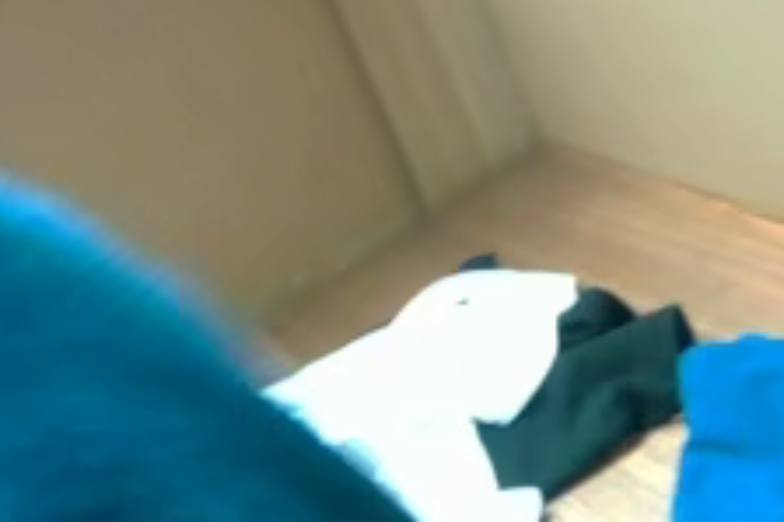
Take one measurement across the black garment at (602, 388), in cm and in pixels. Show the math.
True span ≈ 12.0 cm
Endpoints: (531, 485), (660, 310)
Apparent span = √((660 − 531)² + (485 − 310)²) = 217 px
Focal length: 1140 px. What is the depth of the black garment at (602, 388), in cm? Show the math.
Distance from the camera = focal length × true span ÷ apparent span = 1140 × 12.0 ÷ 217 = 63.0 cm
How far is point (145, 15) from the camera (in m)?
0.783
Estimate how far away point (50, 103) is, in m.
0.773
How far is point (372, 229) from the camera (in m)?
0.918
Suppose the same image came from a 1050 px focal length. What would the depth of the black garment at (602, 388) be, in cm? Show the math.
Distance from the camera = focal length × true span ÷ apparent span = 1050 × 12.0 ÷ 217 = 58.1 cm
